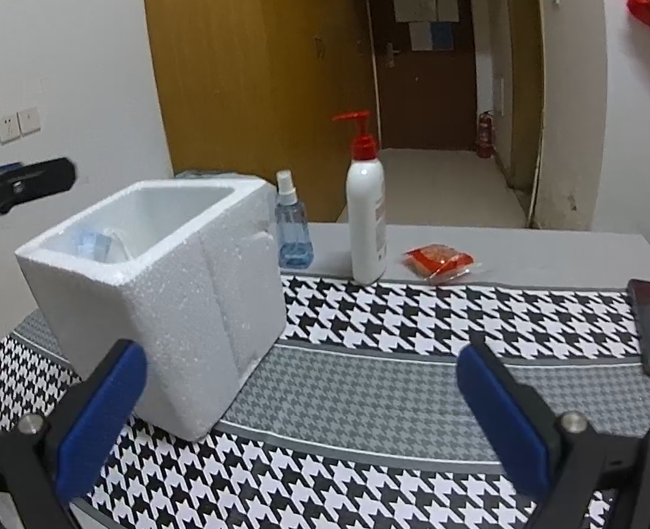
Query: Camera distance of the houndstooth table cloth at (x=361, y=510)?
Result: 21.8 cm
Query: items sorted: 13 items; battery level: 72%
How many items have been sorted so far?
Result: 13 items
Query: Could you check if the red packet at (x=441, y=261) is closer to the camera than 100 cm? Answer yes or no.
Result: Yes
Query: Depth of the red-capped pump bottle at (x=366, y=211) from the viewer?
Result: 40.8 cm
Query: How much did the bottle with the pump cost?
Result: I can't tell its price from the photo.
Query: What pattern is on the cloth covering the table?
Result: Houndstooth check
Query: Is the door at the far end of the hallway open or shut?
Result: The door looks shut.
